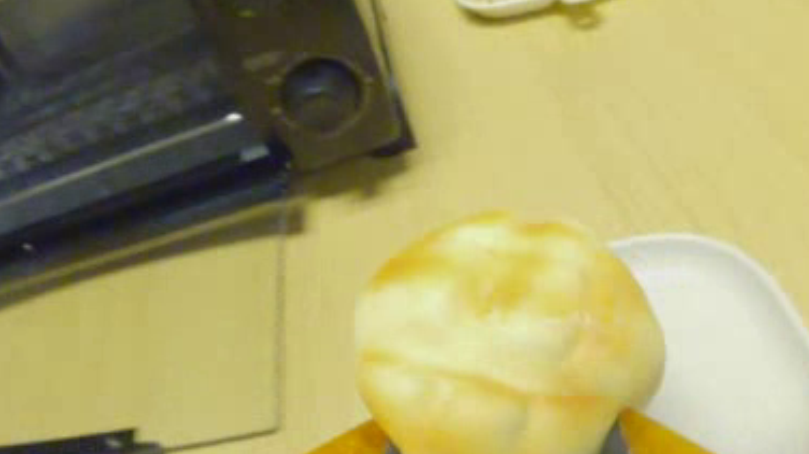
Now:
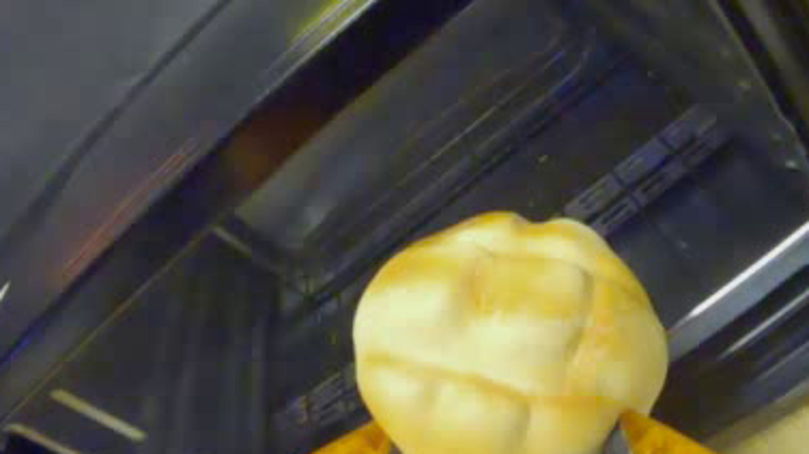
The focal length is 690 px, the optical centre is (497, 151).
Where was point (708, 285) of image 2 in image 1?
[170, 146]
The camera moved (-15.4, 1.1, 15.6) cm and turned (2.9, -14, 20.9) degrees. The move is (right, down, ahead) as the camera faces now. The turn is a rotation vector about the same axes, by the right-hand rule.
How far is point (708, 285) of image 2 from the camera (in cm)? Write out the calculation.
In image 1: (170, 146)
Lens distortion: too large to triangulate
Depth by eye ~ 23.2 cm
